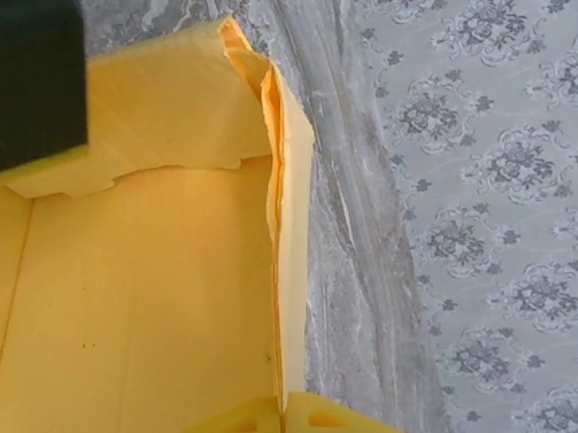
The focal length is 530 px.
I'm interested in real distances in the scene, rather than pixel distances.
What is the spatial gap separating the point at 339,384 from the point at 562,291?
0.232 m

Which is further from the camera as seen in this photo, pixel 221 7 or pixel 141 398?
pixel 221 7

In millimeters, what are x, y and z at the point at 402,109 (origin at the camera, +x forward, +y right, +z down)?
(472, 102, -96)

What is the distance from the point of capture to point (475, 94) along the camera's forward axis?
1.445 ft

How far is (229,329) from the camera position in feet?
0.427

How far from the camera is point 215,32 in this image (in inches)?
4.05

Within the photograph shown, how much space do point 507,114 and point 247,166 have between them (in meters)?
0.356

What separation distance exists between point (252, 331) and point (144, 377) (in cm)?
3.1

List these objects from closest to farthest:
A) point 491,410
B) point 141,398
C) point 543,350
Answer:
point 141,398 < point 543,350 < point 491,410

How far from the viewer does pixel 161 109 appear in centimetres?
12.3

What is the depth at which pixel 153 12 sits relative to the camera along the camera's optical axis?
23.9 centimetres

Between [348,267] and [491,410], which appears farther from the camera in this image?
[491,410]

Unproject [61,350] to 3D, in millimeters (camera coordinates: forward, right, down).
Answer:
(141, -63, 37)

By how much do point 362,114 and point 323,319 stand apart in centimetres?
18.2

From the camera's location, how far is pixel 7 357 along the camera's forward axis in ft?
0.477

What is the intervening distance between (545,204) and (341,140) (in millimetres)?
186

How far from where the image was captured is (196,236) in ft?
0.458

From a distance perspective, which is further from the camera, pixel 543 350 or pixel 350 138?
pixel 543 350

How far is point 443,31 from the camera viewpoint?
44.1 centimetres

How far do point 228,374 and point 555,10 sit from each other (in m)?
0.399

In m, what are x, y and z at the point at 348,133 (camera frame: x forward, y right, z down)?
(0.397, 0.044, -0.062)

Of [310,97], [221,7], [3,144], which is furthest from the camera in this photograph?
[310,97]

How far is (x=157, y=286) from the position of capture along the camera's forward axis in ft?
0.455
